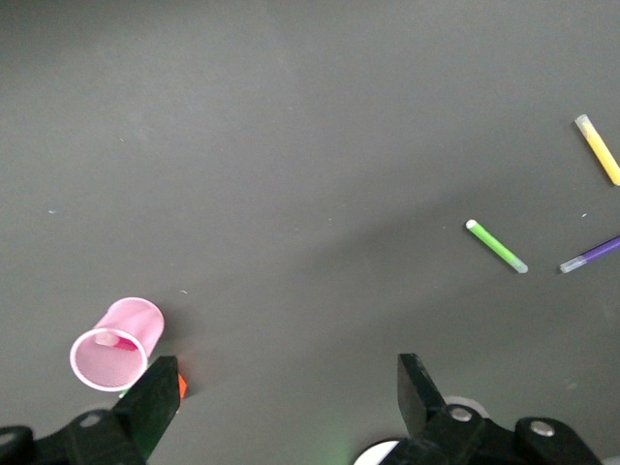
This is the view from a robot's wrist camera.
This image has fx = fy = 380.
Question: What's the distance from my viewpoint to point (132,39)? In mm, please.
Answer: Roughly 454 mm.

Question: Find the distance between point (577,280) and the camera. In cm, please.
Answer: Roughly 61.7 cm.

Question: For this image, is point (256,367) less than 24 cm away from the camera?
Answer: No.

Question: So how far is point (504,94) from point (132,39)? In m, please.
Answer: Roughly 0.495 m.

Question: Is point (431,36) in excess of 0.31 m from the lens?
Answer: Yes.

